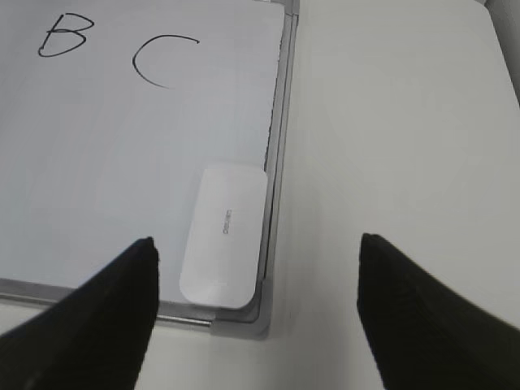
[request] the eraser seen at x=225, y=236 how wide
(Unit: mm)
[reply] 64
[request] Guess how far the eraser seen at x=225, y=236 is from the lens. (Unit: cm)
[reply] 35.3
